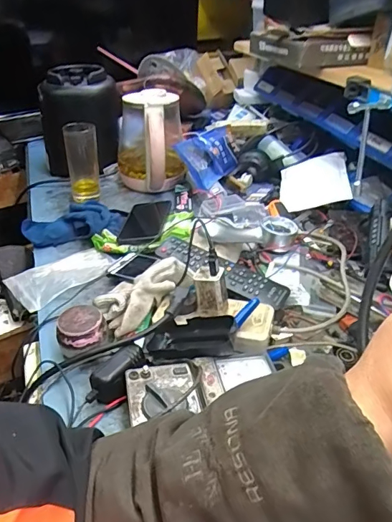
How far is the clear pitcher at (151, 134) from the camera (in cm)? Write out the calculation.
Endpoints: (146, 89), (153, 193)
Physical span ~ 22.7 cm
Span in pixels = sqrt((153 - 146)**2 + (193 - 89)**2) = 104 px
Focal length ~ 450 px
Depth = focal length * physical span / span in pixels = 450 * 22.7 / 104 = 98.2 cm
